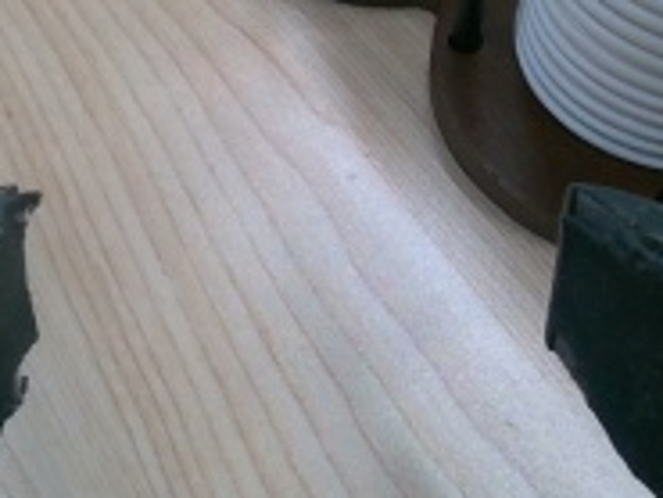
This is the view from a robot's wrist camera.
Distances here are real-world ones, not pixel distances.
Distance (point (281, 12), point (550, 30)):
3.3 in.
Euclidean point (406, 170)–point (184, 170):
2.3 in.
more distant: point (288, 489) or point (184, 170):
Point (184, 170).
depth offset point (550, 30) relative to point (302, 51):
-1.7 in.
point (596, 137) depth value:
7.3 in.
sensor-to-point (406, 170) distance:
8.0 in.
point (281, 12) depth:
8.9 in.
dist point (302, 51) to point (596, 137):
3.2 in.
